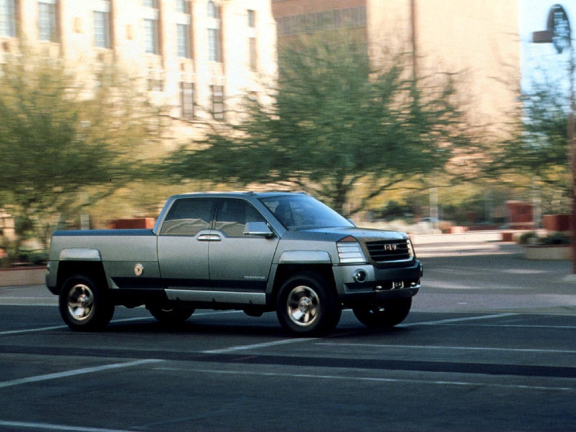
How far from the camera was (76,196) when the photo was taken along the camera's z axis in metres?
31.2

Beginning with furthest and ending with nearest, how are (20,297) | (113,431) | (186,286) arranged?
1. (20,297)
2. (186,286)
3. (113,431)

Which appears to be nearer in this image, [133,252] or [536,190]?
[133,252]

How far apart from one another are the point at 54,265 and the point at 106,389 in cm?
642

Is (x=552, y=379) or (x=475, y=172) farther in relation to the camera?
(x=475, y=172)

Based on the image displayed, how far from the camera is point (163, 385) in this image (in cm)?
982

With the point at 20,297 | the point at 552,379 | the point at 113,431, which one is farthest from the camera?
the point at 20,297

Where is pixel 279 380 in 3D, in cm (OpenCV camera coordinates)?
(-8, 156, 998)

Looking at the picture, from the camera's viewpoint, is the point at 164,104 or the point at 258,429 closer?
the point at 258,429

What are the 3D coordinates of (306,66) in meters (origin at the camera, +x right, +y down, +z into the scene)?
(0.55, -4.38, 30.86)

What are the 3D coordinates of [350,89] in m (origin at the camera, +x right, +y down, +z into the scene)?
(1.78, -3.62, 30.12)

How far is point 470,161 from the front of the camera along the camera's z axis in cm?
3295

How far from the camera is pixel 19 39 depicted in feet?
103

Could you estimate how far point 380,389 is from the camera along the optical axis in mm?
9325

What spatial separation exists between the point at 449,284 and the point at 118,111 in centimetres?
1285

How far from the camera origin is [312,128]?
29076 millimetres

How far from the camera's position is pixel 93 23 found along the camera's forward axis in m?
57.4

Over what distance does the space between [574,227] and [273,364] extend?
47.1 ft

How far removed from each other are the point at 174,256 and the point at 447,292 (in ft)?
28.1

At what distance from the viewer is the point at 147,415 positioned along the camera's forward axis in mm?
8317

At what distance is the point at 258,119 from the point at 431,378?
21.2 meters

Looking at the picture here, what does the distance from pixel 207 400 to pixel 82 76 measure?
24365 mm

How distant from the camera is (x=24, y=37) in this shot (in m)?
31.4
